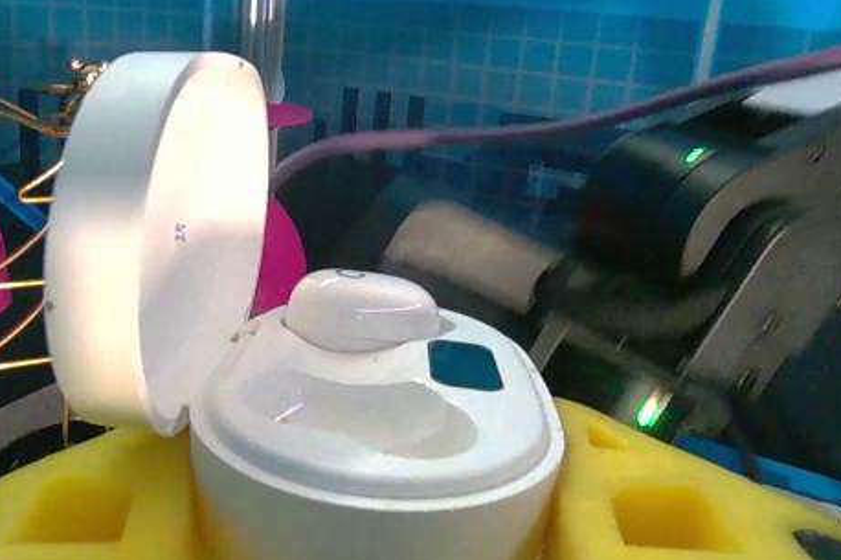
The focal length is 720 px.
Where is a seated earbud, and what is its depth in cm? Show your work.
Location: (362, 309)
Edge pixels: (287, 312), (437, 312)
Apparent span = 437 − 287 = 150 px
Actual span ≈ 1.7 cm
Depth = focal length × actual span ÷ apparent span = 720 × 1.7 ÷ 150 = 8.2 cm
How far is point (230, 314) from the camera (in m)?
0.097
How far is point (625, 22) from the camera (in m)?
0.700
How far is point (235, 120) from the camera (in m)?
0.097
